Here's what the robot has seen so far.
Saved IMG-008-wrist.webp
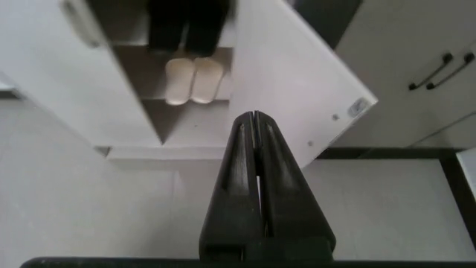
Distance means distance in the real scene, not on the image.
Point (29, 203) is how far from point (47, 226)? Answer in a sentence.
As the crow flies, point (47, 226) to point (29, 203) is 12 cm.
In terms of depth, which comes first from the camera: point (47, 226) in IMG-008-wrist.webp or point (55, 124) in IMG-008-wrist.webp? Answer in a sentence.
Between point (47, 226) in IMG-008-wrist.webp and point (55, 124) in IMG-008-wrist.webp, the one closer to the camera is point (47, 226) in IMG-008-wrist.webp.
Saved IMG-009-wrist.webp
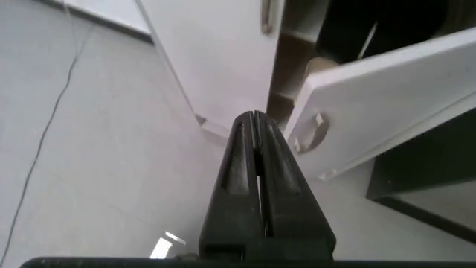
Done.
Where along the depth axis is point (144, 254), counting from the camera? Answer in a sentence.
In camera coordinates, point (144, 254) has a depth of 87 cm.
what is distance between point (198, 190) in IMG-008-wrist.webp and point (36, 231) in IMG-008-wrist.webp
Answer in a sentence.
Point (36, 231) in IMG-008-wrist.webp lies at a distance from point (198, 190) in IMG-008-wrist.webp of about 60 cm.
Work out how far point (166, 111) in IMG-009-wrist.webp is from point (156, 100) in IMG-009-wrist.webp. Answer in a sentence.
Point (156, 100) in IMG-009-wrist.webp lies at a distance from point (166, 111) in IMG-009-wrist.webp of about 8 cm.
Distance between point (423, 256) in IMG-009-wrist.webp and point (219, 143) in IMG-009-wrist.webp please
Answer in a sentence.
The Euclidean distance from point (423, 256) in IMG-009-wrist.webp to point (219, 143) in IMG-009-wrist.webp measures 79 cm.
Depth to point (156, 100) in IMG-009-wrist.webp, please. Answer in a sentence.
Looking through the camera, point (156, 100) in IMG-009-wrist.webp is about 107 cm away.
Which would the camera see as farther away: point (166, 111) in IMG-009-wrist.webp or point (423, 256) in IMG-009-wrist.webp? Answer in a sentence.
Depth comparison of point (166, 111) in IMG-009-wrist.webp and point (423, 256) in IMG-009-wrist.webp: the farther is point (166, 111) in IMG-009-wrist.webp.
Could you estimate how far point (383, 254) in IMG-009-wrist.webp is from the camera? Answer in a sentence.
The camera's distance to point (383, 254) in IMG-009-wrist.webp comes out to 80 cm.
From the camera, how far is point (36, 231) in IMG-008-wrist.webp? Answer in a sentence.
Along the camera's viewing axis, point (36, 231) in IMG-008-wrist.webp is 88 cm out.
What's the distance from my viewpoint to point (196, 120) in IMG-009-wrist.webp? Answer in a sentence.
From the lens, point (196, 120) in IMG-009-wrist.webp is about 102 cm away.
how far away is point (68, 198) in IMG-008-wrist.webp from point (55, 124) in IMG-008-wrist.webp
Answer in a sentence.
The distance from point (55, 124) in IMG-008-wrist.webp to point (68, 198) in IMG-008-wrist.webp is 33 cm.
